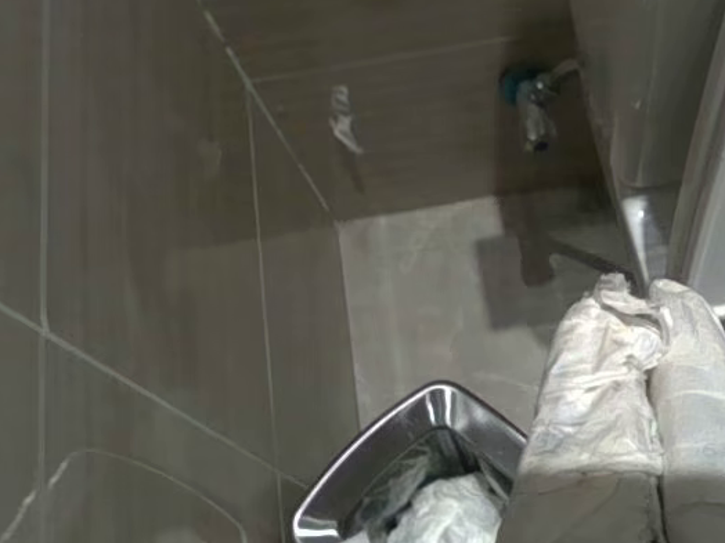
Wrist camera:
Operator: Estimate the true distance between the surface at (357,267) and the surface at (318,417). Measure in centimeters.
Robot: 25.8 centimetres.
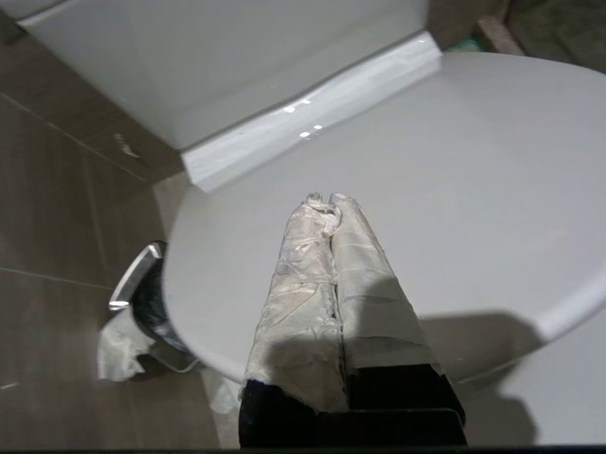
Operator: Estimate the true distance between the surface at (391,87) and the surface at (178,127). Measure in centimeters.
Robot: 28.7 centimetres.
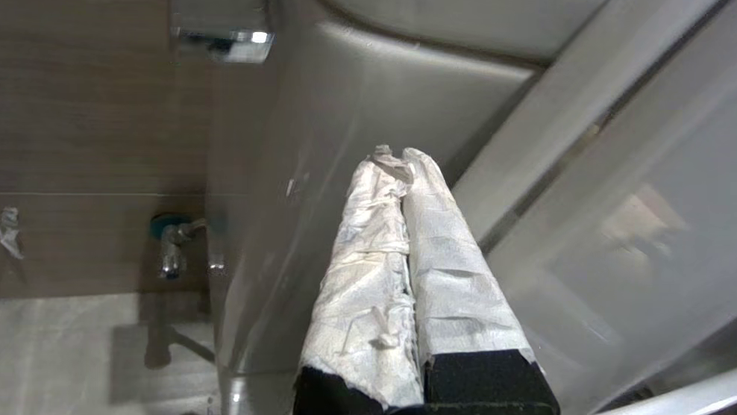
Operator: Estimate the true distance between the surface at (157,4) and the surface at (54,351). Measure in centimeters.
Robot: 53.9 centimetres.
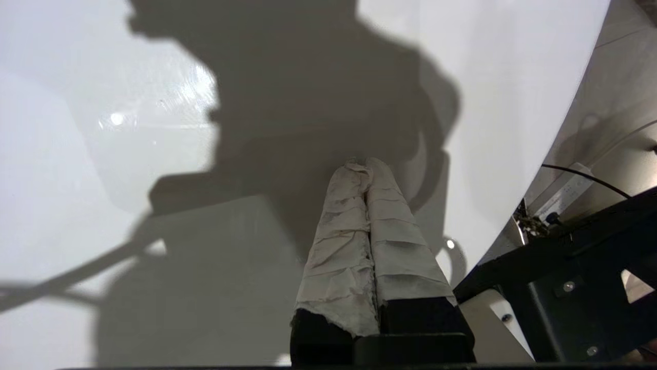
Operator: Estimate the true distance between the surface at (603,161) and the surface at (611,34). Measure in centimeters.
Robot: 36.8 centimetres.
